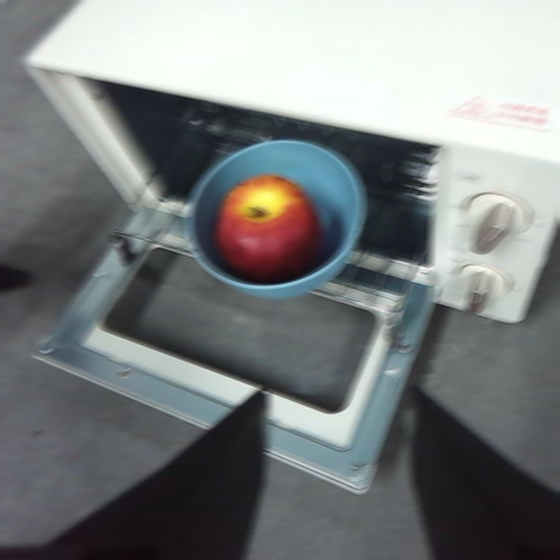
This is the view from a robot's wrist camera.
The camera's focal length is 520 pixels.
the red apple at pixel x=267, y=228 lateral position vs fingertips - Left: 1.7 in
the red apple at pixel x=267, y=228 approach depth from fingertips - 8.6 in
